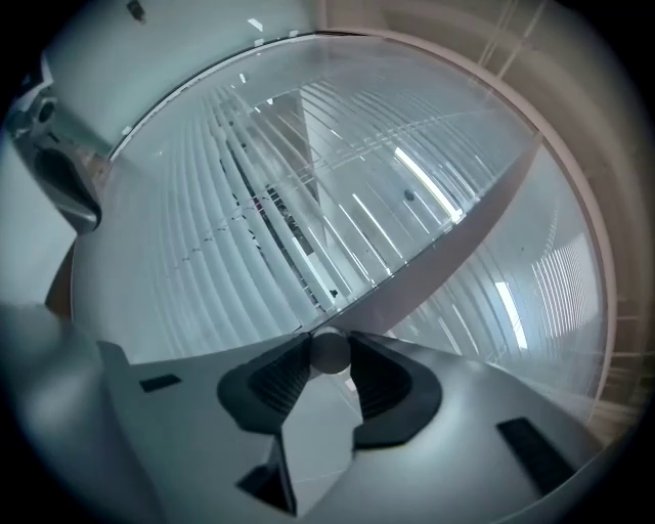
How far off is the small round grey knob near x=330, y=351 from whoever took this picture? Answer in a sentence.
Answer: From the lens, the small round grey knob near x=330, y=351 is about 103 mm away.
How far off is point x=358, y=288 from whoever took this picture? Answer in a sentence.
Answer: From the lens, point x=358, y=288 is about 150 mm away.
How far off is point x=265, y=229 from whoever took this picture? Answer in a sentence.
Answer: From the lens, point x=265, y=229 is about 168 mm away.
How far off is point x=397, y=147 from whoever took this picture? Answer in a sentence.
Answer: From the lens, point x=397, y=147 is about 185 mm away.
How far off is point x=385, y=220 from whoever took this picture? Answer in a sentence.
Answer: From the lens, point x=385, y=220 is about 164 mm away.
